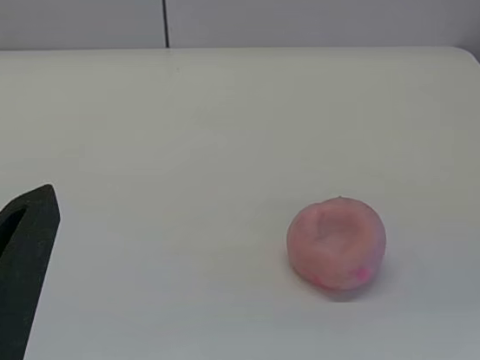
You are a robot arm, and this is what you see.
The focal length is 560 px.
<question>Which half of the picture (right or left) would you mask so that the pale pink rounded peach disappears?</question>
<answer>Right.</answer>
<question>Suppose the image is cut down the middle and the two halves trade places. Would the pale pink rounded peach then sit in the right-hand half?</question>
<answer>No.</answer>
